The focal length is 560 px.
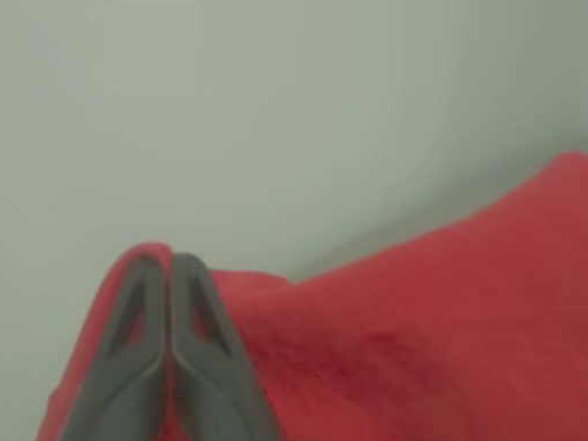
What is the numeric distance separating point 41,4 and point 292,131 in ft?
1.198

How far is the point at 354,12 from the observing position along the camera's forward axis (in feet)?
2.480

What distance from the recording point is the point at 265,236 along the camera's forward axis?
0.791m

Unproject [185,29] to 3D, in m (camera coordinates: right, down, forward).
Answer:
(-0.115, -0.208, 0.596)

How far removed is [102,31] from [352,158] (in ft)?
1.425

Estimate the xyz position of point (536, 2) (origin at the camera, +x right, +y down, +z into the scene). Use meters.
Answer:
(0.410, -0.373, 1.046)

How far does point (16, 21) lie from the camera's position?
18.54 inches

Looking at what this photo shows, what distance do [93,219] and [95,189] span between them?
0.034 m

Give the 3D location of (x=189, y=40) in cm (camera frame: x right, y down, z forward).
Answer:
(-11.2, -19.8, 60.5)

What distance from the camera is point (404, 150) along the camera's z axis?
930 mm

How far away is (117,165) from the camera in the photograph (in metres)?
0.592

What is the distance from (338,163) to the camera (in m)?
0.844

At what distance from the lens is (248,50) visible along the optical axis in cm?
66.4

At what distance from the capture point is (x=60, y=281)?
585 mm

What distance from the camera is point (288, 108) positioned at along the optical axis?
0.737 m
